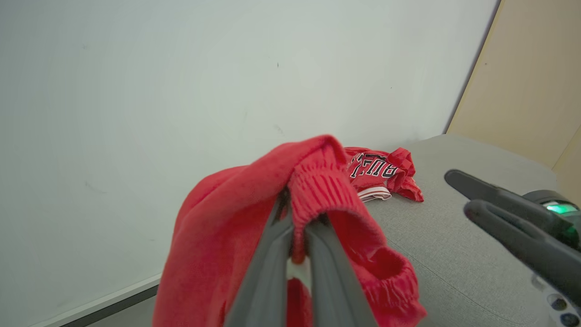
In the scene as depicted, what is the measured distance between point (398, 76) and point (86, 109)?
0.96 metres

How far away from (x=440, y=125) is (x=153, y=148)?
163.0cm

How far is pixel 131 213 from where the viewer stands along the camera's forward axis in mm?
475

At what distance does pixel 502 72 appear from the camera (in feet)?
3.89

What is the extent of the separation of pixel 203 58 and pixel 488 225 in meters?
0.49

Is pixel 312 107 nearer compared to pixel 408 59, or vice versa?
pixel 312 107

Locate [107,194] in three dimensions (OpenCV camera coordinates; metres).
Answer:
(-0.363, 0.062, 0.432)

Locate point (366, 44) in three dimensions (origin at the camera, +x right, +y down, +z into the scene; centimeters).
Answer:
(23.8, -37.3, 70.5)

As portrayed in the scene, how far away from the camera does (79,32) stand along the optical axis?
1.052 feet

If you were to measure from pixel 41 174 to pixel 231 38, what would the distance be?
0.42 m

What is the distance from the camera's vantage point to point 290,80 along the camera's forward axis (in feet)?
1.94

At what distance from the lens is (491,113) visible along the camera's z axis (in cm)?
125.5

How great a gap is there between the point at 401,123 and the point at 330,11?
0.70 m

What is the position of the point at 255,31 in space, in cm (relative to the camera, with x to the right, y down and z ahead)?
(-7.5, -28.3, 48.5)

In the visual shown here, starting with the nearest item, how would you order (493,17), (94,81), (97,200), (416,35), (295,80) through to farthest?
(94,81), (97,200), (295,80), (416,35), (493,17)

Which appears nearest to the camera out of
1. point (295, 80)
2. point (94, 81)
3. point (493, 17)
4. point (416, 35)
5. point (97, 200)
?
point (94, 81)

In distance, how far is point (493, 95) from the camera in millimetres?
1240

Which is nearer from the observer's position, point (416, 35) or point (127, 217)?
point (127, 217)

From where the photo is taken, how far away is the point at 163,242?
551mm

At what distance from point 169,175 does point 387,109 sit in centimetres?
85.4

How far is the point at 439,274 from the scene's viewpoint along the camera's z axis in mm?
378

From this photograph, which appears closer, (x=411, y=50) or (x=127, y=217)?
(x=127, y=217)

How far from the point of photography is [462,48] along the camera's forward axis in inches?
45.96
